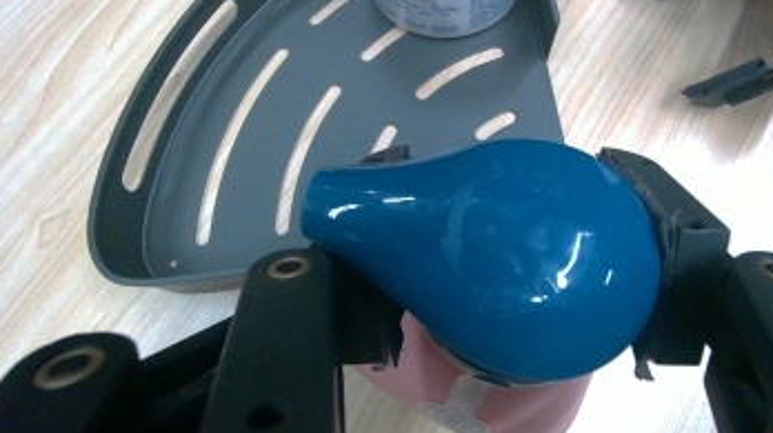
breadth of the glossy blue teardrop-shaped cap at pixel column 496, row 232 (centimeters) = 4.7
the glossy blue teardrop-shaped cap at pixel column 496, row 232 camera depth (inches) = 2.9
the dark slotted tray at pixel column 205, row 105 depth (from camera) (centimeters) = 26.6
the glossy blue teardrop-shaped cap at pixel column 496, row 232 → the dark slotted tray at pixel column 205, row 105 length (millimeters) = 246
